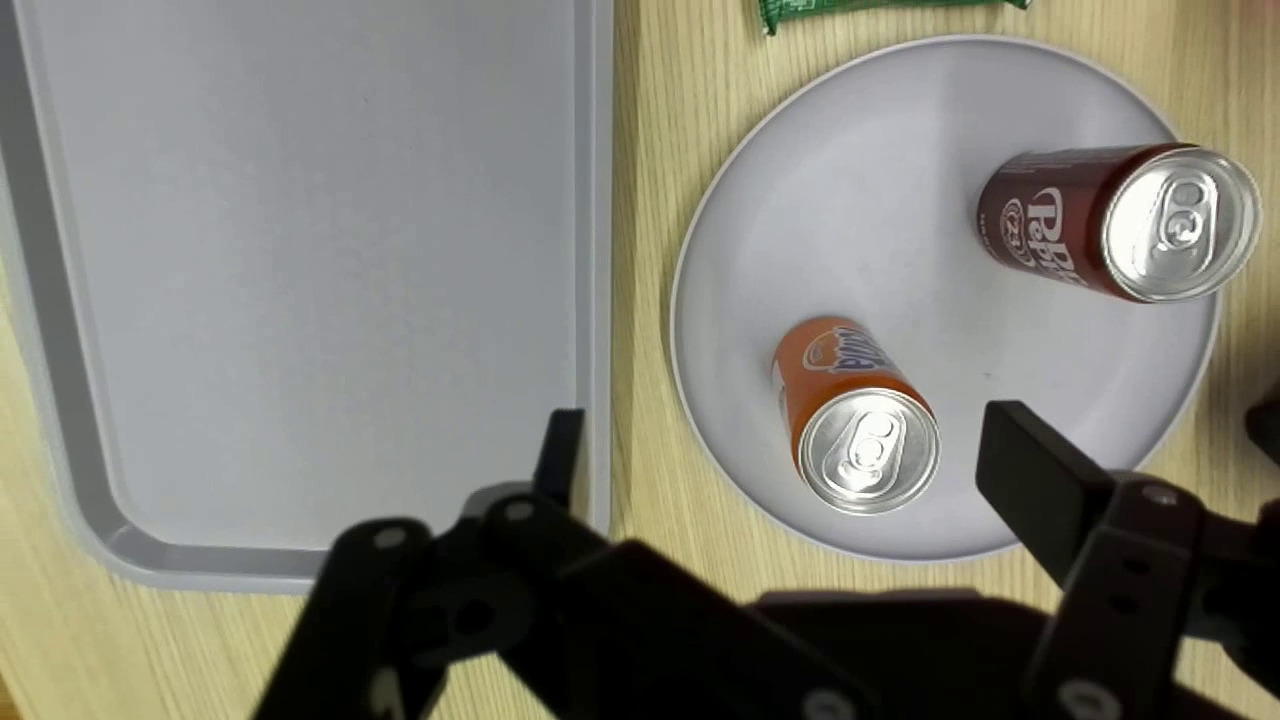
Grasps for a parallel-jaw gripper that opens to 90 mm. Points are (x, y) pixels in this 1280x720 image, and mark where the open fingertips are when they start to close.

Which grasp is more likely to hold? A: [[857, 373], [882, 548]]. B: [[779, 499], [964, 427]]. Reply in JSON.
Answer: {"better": "B", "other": "finger_hits_object"}

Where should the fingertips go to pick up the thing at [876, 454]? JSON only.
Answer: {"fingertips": [[772, 466], [936, 376]]}

